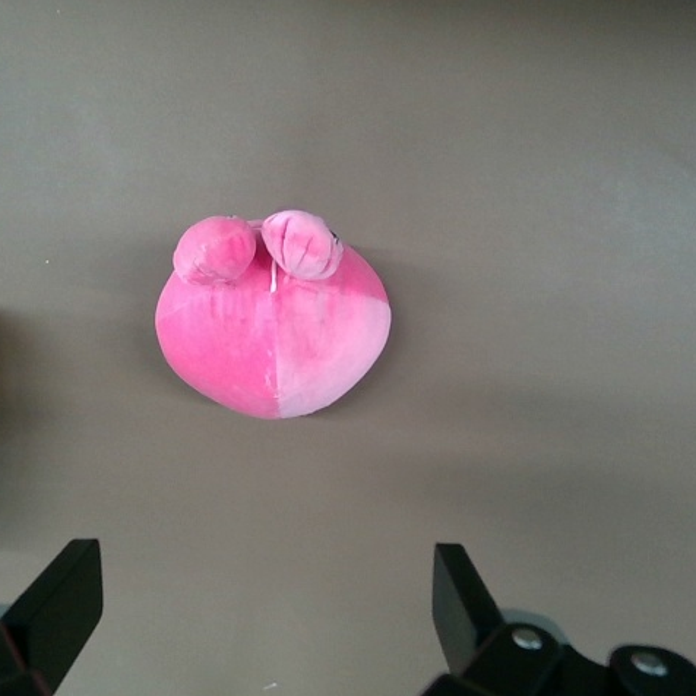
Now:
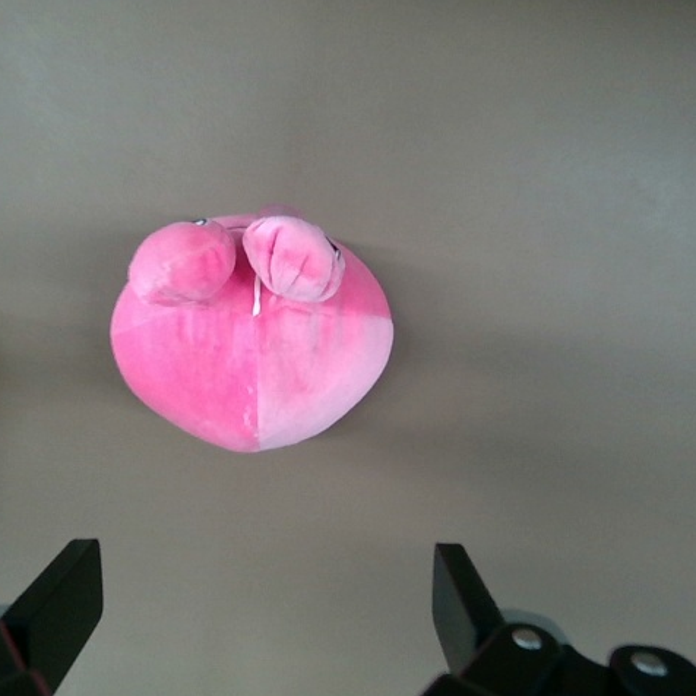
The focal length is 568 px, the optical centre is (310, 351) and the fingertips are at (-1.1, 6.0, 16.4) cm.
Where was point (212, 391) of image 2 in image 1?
[239, 357]
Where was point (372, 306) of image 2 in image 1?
[370, 290]
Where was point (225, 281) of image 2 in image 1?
[248, 264]
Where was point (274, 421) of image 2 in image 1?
[290, 383]
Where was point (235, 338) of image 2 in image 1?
[257, 311]
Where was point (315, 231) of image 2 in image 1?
[317, 220]
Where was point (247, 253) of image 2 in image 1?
[265, 240]
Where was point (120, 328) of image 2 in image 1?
[164, 313]
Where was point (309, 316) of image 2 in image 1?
[316, 294]
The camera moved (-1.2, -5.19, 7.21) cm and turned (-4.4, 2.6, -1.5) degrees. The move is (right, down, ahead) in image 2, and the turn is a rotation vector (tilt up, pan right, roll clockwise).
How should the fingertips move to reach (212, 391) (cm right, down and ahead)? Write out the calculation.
Match in image 1: (239, 357)
Lens distortion: small
With the camera's turn undone = (239, 357) rotated by (4.4, -2.6, 1.5) degrees = (213, 311)
Disparity in y = 311 - 391 = -80 px
Pixels from centre = 311 - 351 = -40 px
Depth = (focal length * move down - pixels from centre * move ahead) / disparity = (568 * (-5.19) - (-40) * 7.21) / (-80) = (-2947.92 - (-288.4)) / (-80) = -2659.52 / (-80) = 33.2 cm
Right of the camera = (x - centre x) * depth / focal length = (212 - 310) * 33.2 / 568 = -5.7 cm
Down from the camera = (y - centre y) * depth / focal length = (391 - 351) * 33.2 / 568 = 2.3 cm
From the fingertips = (right, down, depth) - fingertips = (-5.7, 2.3, 33.2) - (-1.1, 6.0, 16.4) = (-4.6, -3.7, 16.8) cm
Between the fingers? no
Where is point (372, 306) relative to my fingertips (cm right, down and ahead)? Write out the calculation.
Match in image 1: (370, 290)
Lens distortion: small
With the camera's turn undone = (370, 290) rotated by (4.4, -2.6, 1.5) degrees = (347, 247)
Disparity in y = 247 - 306 = -59 px
Pixels from centre = 247 - 351 = -104 px
Depth = (focal length * move down - pixels from centre * move ahead) / disparity = (568 * (-5.19) - (-104) * 7.21) / (-59) = (-2947.92 - (-749.84)) / (-59) = -2198.08 / (-59) = 37.3 cm
Right of the camera = (x - centre x) * depth / focal length = (372 - 310) * 37.3 / 568 = 4.1 cm
Down from the camera = (y - centre y) * depth / focal length = (306 - 351) * 37.3 / 568 = -3.0 cm
From the fingertips = (right, down, depth) - fingertips = (4.1, -3.0, 37.3) - (-1.1, 6.0, 16.4) = (5.2, -9.0, 20.9) cm
Between the fingers? no
